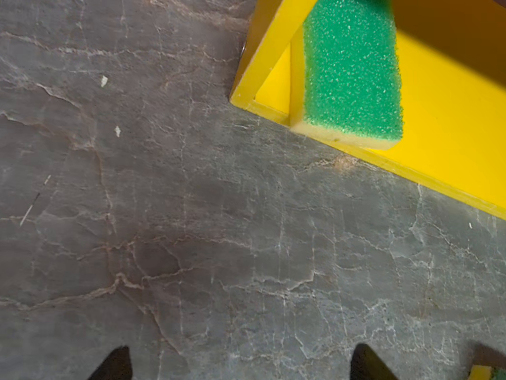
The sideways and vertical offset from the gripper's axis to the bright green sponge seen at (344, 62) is 2.5 inches right and 2.1 inches up.
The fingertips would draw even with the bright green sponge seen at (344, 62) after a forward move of 5.9 inches.
